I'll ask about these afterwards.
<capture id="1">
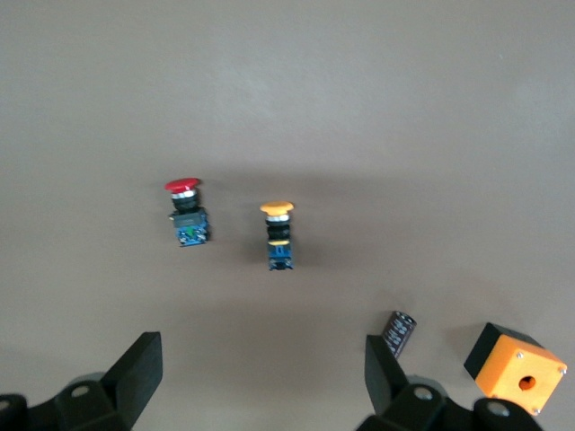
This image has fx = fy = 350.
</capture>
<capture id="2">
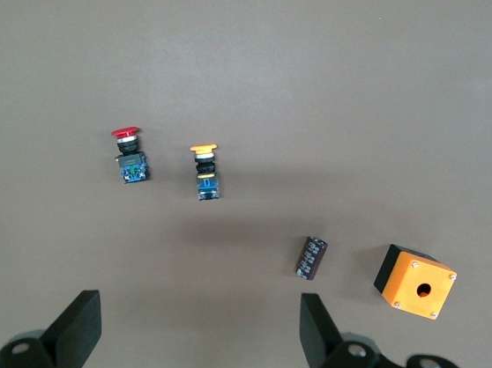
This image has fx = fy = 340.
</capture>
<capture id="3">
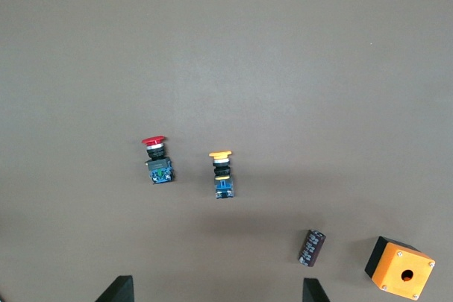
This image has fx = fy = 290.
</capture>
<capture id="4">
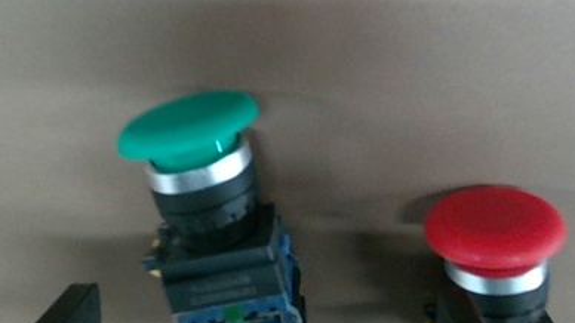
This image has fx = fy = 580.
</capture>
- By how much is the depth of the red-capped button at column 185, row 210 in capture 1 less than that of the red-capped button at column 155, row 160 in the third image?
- 7 cm.
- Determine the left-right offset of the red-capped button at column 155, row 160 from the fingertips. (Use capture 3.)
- 13 cm left.
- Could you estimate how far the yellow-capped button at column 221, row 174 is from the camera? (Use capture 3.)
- 49 cm.
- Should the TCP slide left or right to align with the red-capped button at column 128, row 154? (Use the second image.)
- Left.
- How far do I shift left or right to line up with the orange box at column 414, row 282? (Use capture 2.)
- 29 cm right.
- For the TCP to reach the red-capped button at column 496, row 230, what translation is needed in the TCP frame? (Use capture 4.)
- 6 cm right / 2 cm up / 0 cm forward.
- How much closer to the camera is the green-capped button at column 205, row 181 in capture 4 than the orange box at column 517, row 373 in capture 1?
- 27 cm.
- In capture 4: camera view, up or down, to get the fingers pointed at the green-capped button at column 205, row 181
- Up.
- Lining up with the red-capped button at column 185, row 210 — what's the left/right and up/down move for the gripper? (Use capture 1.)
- 11 cm left / 4 cm up.
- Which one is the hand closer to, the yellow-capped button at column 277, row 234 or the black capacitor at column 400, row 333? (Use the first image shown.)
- The yellow-capped button.
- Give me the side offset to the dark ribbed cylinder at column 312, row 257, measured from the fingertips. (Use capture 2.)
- 14 cm right.
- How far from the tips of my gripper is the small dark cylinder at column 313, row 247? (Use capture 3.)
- 38 cm.
